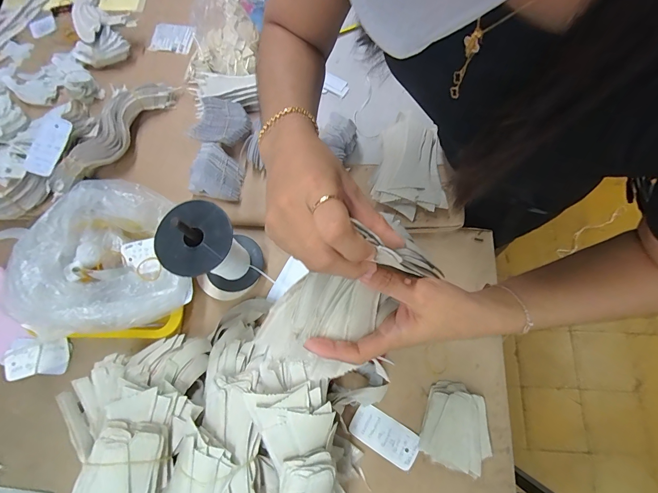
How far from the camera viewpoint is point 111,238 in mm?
543

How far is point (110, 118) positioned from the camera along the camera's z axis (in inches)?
23.70

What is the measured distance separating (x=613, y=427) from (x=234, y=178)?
1.452 metres

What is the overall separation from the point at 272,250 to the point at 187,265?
0.634ft

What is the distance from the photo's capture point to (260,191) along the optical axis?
60.6 cm

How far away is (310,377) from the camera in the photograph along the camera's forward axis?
288mm

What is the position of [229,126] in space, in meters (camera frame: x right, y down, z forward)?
(-0.171, -0.205, 0.574)

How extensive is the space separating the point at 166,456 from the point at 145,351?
0.490 feet

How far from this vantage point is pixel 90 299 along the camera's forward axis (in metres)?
0.486

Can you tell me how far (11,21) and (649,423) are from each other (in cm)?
211.4

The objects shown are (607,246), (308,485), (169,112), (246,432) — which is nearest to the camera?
(607,246)

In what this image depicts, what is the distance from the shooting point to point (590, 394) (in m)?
1.167

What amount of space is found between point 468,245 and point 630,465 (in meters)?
1.171

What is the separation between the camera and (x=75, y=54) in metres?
0.672

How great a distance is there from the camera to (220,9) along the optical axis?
2.201 feet

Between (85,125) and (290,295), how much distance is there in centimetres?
57.8

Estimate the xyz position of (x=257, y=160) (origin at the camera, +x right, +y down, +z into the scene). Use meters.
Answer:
(-0.127, -0.152, 0.595)

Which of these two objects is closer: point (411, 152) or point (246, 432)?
point (246, 432)

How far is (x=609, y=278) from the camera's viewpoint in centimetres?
29.9

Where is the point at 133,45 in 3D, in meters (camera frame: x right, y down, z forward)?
(-0.393, -0.405, 0.676)

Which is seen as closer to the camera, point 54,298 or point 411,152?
point 54,298

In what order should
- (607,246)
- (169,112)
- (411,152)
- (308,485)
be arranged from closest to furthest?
(607,246) < (308,485) < (411,152) < (169,112)

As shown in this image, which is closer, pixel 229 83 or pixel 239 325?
pixel 239 325
